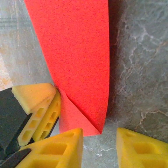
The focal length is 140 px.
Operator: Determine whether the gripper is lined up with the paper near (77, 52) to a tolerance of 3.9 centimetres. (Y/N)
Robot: N
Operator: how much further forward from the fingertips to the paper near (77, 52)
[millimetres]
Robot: Approx. 29 millimetres.
